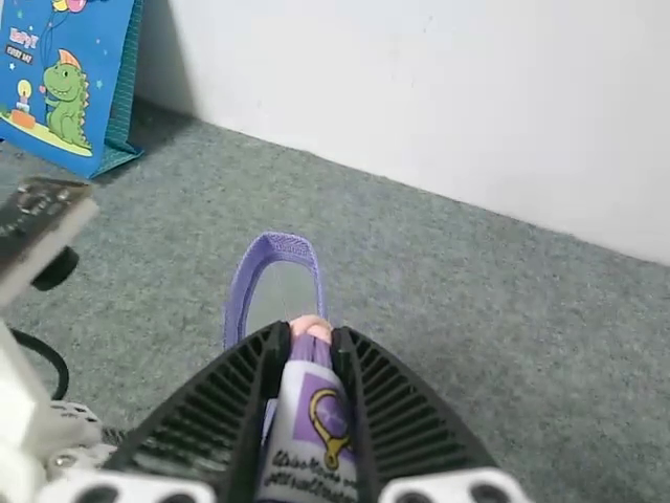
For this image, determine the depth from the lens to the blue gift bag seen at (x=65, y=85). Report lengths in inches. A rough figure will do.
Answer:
21
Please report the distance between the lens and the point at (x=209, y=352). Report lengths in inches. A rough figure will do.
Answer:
17
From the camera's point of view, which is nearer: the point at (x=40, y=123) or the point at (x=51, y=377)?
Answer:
point at (x=51, y=377)
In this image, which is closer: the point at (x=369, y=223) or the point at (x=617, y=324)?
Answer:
point at (x=617, y=324)
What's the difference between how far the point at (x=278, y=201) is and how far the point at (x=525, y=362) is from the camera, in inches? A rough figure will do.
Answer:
5
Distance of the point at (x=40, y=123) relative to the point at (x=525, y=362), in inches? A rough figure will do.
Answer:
24
